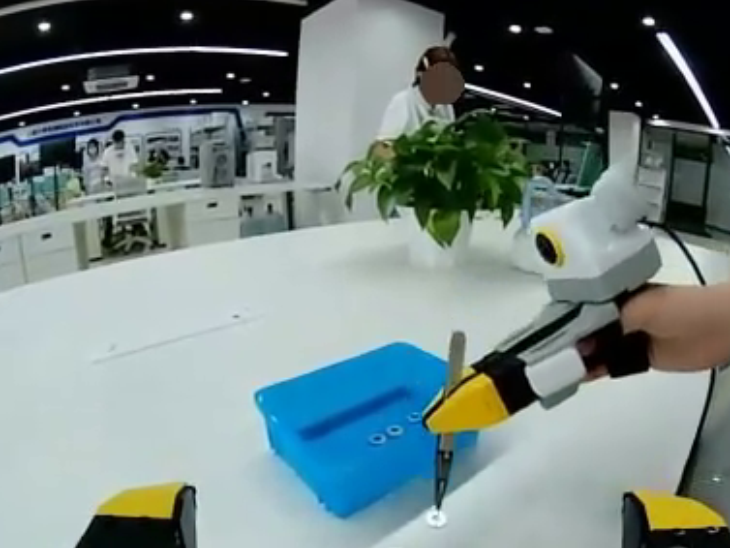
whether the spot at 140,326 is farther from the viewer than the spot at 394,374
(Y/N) Y
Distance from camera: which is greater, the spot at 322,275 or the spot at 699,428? the spot at 322,275
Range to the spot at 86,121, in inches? approx. 177.3 inches
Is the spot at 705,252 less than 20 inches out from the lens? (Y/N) N
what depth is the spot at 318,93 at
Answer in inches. approx. 130.8 inches
